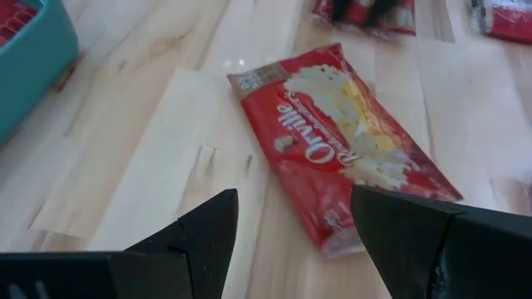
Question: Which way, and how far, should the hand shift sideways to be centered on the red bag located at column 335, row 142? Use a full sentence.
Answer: The off-center distance of the red bag located at column 335, row 142 from the gripper centerline is 3.8 centimetres right.

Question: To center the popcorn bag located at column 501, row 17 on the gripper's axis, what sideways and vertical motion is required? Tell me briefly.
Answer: Shift 25.6 centimetres right and 9.7 centimetres up.

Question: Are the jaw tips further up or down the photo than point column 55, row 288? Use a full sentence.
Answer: In the photo, the jaw tips appear further up.

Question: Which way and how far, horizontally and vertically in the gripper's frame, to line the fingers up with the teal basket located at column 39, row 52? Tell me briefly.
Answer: Move the gripper 17.3 centimetres left and 5.8 centimetres up.

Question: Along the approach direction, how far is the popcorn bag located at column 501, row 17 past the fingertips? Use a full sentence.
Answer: The approach-axis offset between the TCP and the popcorn bag located at column 501, row 17 is 24.5 centimetres.

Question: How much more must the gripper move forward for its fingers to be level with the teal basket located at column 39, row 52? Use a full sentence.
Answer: Along where the gripper points, the separation between its tips and the teal basket located at column 39, row 52 is 10.4 centimetres.

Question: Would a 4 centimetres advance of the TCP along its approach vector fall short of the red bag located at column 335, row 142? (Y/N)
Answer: Y

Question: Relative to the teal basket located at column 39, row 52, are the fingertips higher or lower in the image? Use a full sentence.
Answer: The fingertips are lower in the image.

